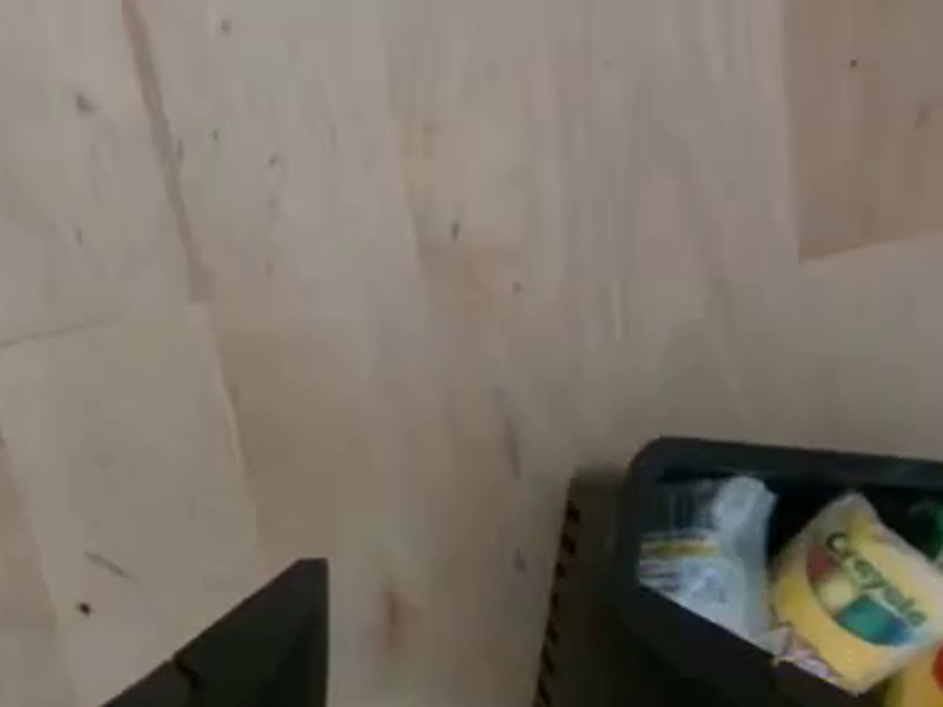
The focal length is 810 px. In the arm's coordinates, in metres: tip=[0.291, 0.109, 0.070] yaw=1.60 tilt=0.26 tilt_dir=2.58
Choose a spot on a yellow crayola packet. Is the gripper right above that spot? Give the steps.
Yellow crayola packet: at (867, 601)
Going straight down, the gripper lands at: (363, 488)
Offset right in the image: about 0.088 m
Offset up in the image: about -0.016 m
Image right, in the arm's axes = (cos(yaw), sin(yaw)) = (cos(1.60), sin(1.60)) = (-0.029, 1.000)
Image up, in the arm's axes = (-sin(yaw), cos(yaw)) = (-1.000, -0.029)
Move = offset right * image right + offset up * image up = 0.088 * (-0.029, 1.000) + (-0.016) * (-1.000, -0.029) = (0.013, 0.088) m
New position = tip + move = (0.291, 0.109) + (0.013, 0.088) = (0.304, 0.197) m
Distance to move = sqrt(0.013^2 + 0.088^2) = 0.089 m
Lined up (within 0.02 m)? 0.089 >= 0.02, so no
